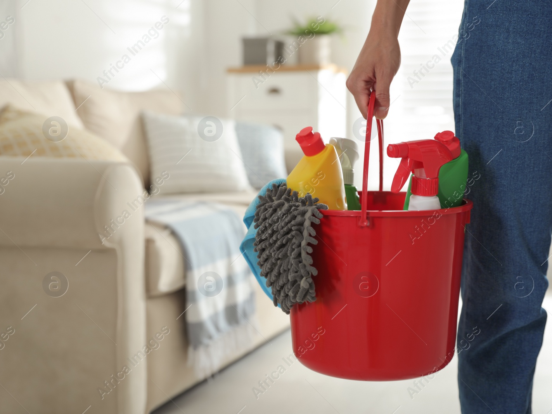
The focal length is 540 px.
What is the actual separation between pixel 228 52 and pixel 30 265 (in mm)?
2330

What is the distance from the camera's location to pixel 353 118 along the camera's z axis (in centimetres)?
303

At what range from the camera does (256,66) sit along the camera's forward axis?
2745 millimetres

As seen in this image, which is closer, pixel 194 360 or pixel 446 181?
pixel 446 181

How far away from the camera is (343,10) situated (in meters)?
2.97

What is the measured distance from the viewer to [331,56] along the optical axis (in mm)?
3056

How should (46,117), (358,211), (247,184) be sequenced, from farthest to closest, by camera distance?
(247,184)
(46,117)
(358,211)

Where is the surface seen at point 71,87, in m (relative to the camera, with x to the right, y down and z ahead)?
(-0.70, -0.41, 1.86)

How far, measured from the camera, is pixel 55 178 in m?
1.05

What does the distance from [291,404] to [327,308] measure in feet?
2.47

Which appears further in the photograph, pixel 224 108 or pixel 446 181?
pixel 224 108

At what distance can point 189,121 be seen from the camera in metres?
1.96

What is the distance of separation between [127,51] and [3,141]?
1332 mm

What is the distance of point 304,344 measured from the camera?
69cm

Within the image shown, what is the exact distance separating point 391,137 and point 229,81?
92cm

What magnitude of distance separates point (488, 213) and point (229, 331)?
2.78 feet

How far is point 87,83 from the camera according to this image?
1.90 m

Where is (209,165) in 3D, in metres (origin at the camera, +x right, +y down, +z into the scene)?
(-0.23, -0.14, 1.87)

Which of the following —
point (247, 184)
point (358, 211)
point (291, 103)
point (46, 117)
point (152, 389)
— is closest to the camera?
point (358, 211)

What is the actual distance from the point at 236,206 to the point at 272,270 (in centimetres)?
95

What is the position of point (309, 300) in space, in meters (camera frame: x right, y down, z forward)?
(0.04, 0.11, 0.64)

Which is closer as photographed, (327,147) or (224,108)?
(327,147)

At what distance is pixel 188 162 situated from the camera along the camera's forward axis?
73.2 inches
